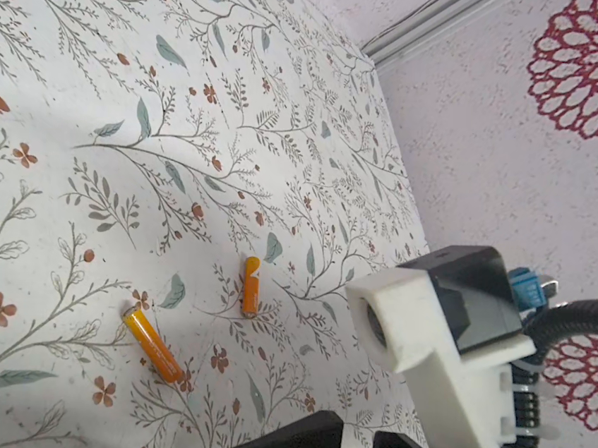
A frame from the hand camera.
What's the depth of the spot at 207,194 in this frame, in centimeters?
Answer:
33.6 cm
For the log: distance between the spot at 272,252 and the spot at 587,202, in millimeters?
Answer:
541 mm
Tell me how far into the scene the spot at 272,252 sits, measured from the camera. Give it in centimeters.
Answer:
38.7 cm
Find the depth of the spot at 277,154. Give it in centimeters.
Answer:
45.5 cm
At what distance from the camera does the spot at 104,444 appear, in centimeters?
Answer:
19.5 cm
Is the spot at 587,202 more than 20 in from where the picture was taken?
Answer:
yes
